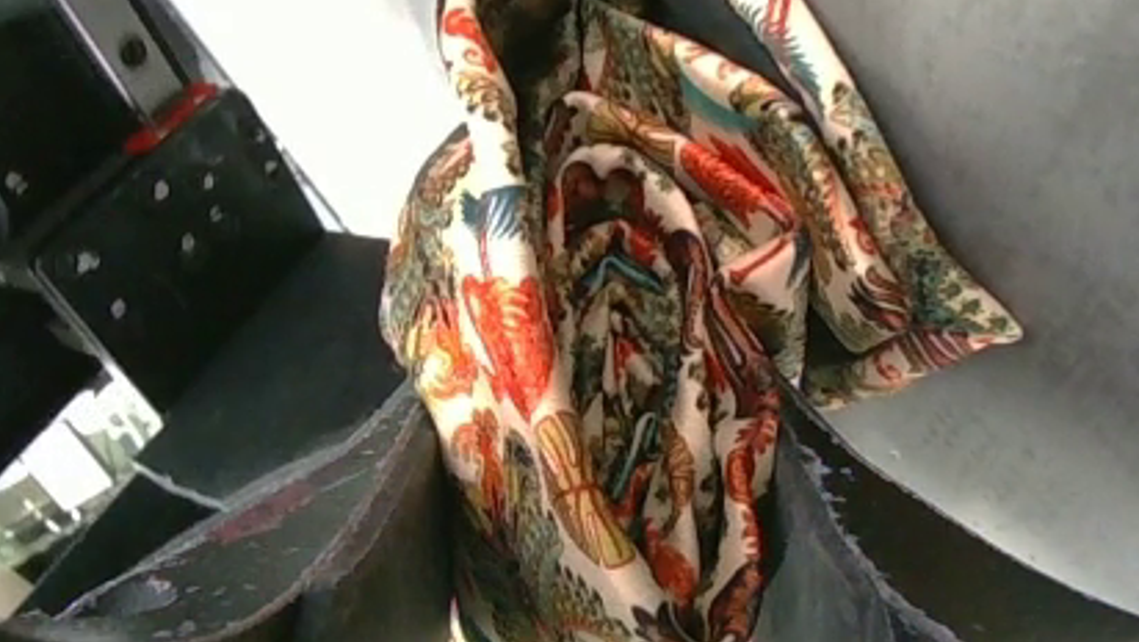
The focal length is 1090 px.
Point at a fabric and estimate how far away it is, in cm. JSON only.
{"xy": [656, 233], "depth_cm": 12.5}
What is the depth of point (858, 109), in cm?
11.2
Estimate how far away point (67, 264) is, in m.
0.173
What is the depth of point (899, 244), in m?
0.116
